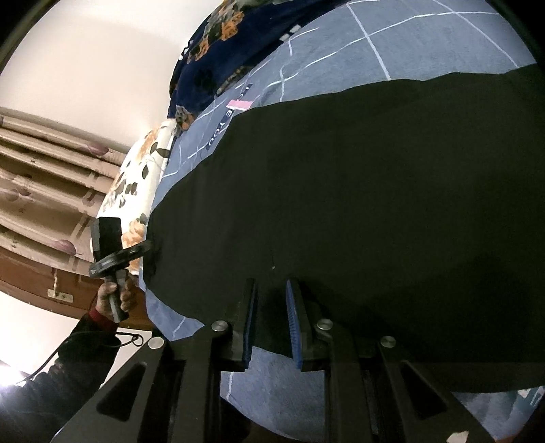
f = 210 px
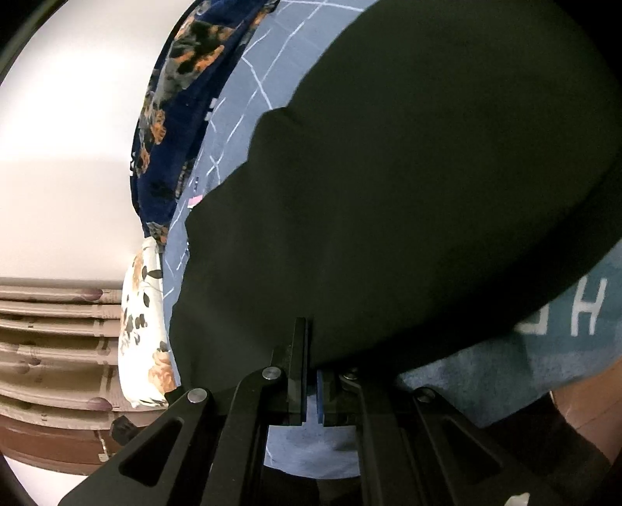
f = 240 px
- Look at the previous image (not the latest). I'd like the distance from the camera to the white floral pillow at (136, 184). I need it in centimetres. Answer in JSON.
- {"result_cm": 62.9}
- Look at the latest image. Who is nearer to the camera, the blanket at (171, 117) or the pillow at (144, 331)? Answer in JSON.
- {"result": "blanket"}
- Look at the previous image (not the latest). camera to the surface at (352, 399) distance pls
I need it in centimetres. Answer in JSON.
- {"result_cm": 4.1}
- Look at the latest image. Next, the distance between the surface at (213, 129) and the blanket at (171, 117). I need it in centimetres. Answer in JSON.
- {"result_cm": 11.6}
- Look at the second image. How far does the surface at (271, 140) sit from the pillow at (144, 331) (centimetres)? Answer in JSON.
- {"result_cm": 79.2}
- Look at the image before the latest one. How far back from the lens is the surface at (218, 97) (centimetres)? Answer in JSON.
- {"result_cm": 40.3}
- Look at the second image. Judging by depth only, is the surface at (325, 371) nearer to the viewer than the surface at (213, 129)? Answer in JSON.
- {"result": true}
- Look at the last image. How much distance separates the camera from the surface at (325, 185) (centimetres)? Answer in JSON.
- {"result_cm": 11.8}
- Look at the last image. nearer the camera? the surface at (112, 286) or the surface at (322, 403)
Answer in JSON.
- {"result": "surface at (322, 403)"}
